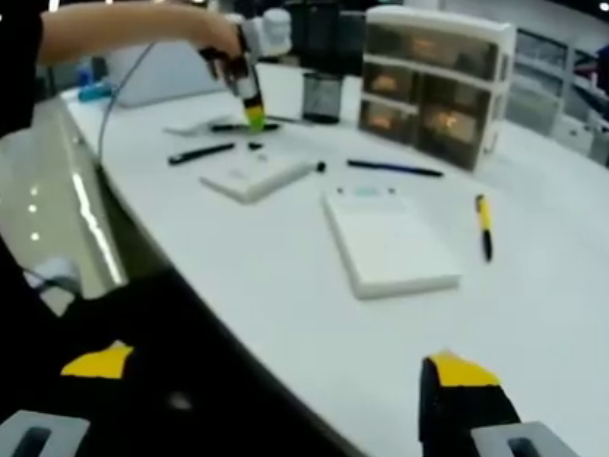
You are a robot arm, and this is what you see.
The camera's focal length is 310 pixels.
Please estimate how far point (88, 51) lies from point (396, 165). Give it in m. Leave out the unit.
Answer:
0.451
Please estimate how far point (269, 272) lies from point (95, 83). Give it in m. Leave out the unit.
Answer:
1.236
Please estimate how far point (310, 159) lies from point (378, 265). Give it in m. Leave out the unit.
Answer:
0.204
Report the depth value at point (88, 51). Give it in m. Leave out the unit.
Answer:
0.283
